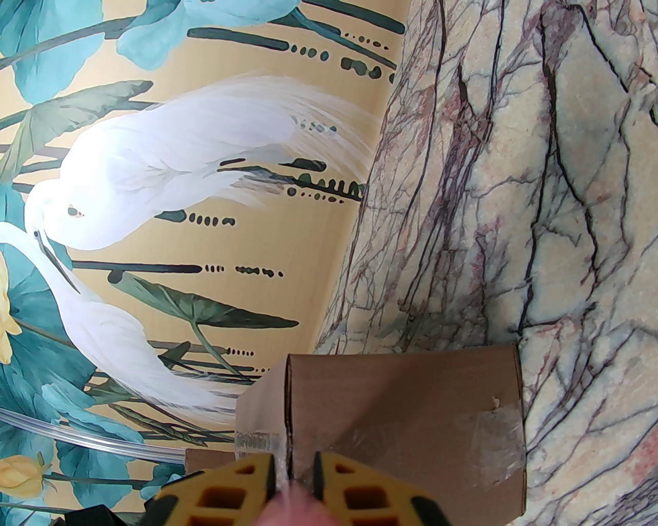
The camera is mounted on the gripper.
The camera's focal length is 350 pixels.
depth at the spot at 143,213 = 0.505 m
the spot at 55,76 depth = 0.363 m
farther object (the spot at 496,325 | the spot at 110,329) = the spot at 110,329
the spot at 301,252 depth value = 0.579 m
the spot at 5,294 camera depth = 0.523 m
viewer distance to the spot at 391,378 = 0.169 m
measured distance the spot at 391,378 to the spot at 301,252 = 0.420 m
